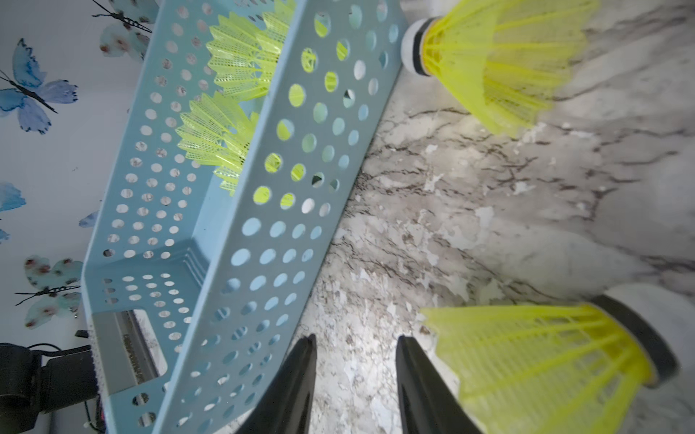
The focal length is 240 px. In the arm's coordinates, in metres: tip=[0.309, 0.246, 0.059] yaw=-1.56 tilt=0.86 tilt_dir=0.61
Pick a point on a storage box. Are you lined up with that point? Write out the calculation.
Storage box: pixel (262, 224)
Spot straight below the gripper: (401, 328)
Gap right in the picture ≈ -0.039 m
Gap up in the picture ≈ 0.049 m
Picture right, in the arm's axes = (cos(yaw), sin(yaw)) = (cos(-1.56), sin(-1.56)) = (0.011, -1.000)
Picture up, in the arm's axes = (-sin(yaw), cos(yaw)) = (1.000, 0.011)
Move = gap right · picture right + gap up · picture up = -0.039 · (0.011, -1.000) + 0.049 · (1.000, 0.011) = (0.049, 0.040) m
Target = tip + move = (0.309, 0.246) + (0.049, 0.040) = (0.358, 0.286) m
Length of the move = √(0.049² + 0.040²) = 0.063 m
Lined up (within 0.02 m)? 0.063 ≥ 0.02, so no
